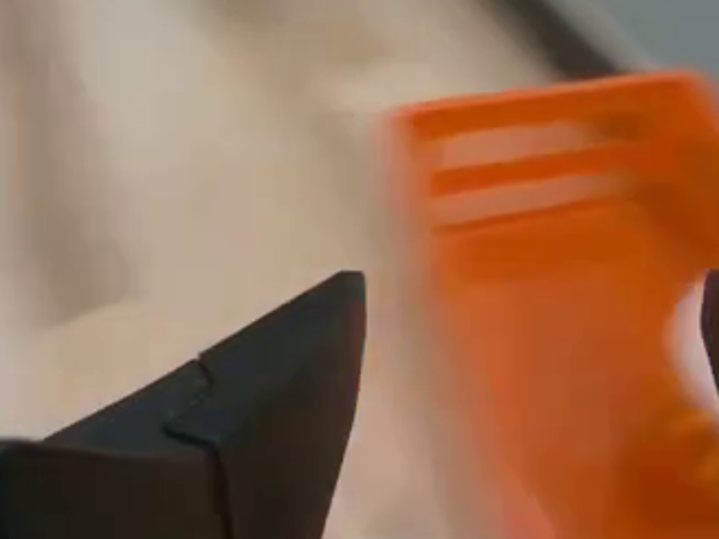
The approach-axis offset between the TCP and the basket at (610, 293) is 123mm.
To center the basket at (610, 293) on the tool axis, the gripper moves 38mm to the right and 70mm down.
